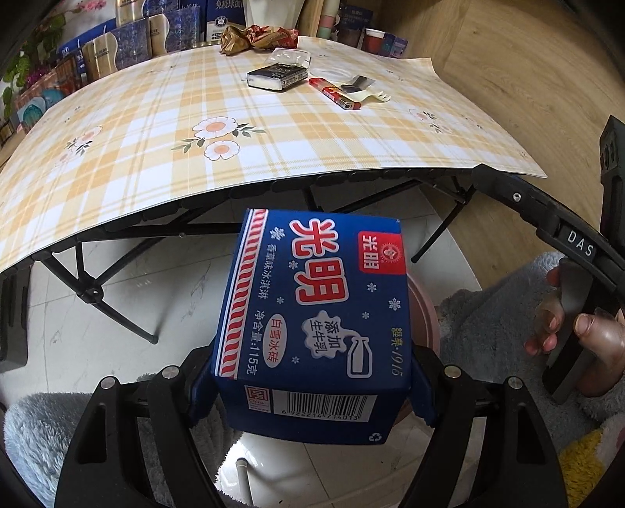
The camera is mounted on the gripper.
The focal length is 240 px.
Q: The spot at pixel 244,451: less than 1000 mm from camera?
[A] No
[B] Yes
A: B
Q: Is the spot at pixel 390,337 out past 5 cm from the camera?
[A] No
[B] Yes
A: B
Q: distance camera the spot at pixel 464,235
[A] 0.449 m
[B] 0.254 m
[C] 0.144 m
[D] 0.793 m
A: D
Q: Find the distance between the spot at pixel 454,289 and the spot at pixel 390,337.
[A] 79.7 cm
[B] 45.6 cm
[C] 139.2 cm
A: A
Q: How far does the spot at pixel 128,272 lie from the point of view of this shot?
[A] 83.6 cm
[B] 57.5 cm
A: B
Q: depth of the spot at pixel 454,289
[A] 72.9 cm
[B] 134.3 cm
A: A
